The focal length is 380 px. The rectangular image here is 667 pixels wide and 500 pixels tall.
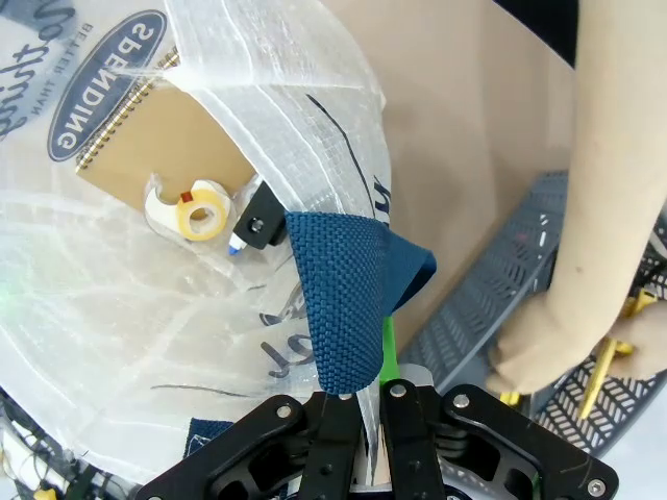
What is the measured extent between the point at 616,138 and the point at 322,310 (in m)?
0.18

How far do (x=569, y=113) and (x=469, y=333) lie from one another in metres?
0.27

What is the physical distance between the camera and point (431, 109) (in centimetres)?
34.3

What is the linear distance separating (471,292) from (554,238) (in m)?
0.10

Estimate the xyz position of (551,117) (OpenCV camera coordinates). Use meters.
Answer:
(0.233, -0.150, 0.338)

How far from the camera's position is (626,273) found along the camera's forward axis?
18.0 cm

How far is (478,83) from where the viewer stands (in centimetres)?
33.5

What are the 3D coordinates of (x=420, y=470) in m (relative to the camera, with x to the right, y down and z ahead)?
(0.019, 0.047, 0.072)

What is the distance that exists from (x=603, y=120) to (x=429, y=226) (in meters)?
0.22

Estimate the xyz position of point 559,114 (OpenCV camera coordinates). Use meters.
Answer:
(0.243, -0.155, 0.337)

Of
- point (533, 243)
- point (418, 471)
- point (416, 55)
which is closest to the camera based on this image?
point (418, 471)

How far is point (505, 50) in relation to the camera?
12.82 inches

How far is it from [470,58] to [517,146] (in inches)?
4.03

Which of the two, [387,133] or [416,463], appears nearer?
[416,463]

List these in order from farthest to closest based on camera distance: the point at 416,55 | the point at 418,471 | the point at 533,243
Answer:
the point at 416,55 → the point at 533,243 → the point at 418,471

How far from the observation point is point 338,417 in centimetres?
9.4

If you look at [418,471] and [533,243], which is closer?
[418,471]

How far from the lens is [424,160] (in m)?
0.35

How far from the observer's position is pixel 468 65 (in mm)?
332

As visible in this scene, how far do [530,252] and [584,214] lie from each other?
8.3 centimetres

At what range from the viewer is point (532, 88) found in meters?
0.33

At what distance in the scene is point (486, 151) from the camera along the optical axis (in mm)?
350
